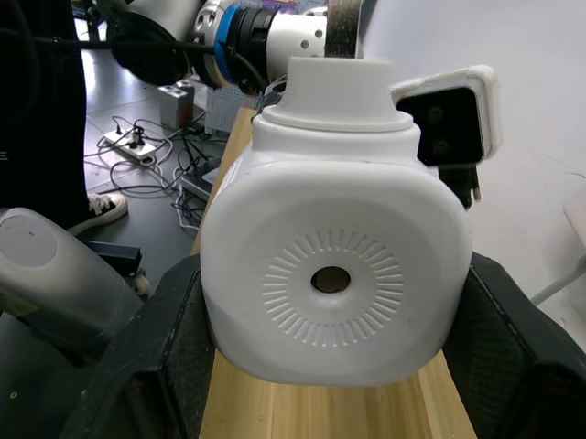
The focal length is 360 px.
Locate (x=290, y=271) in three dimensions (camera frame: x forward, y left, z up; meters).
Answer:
(0.077, 0.000, -0.012)

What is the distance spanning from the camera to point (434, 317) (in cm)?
7.8

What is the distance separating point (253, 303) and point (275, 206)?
0.91 inches

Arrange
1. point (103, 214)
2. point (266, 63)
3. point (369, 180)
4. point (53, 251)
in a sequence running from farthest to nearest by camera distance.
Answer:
point (103, 214) > point (53, 251) > point (266, 63) > point (369, 180)

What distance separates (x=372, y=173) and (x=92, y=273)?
0.41 metres

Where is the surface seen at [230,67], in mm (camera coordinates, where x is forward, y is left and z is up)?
(269, 47, 114)

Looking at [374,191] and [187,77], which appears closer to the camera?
[374,191]

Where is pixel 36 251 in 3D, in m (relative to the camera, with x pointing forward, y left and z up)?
(0.352, 0.256, -0.033)

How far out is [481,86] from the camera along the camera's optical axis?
0.15 meters

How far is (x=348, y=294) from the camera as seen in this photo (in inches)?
3.18

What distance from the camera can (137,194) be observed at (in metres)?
1.29

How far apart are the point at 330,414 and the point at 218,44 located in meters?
0.29

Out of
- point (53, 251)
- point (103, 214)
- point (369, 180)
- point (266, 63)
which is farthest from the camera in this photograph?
point (103, 214)

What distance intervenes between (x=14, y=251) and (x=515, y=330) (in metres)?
0.42

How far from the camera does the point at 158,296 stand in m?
0.07

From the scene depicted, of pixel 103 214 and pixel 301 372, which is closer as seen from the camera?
pixel 301 372

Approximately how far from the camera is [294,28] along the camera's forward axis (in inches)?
9.80

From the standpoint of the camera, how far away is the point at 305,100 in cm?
7.1

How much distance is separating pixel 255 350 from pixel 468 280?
0.05 metres

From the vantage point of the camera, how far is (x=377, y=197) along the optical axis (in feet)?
0.23

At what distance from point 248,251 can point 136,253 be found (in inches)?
36.43

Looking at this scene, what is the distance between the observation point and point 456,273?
73 millimetres

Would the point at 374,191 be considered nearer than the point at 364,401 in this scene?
Yes
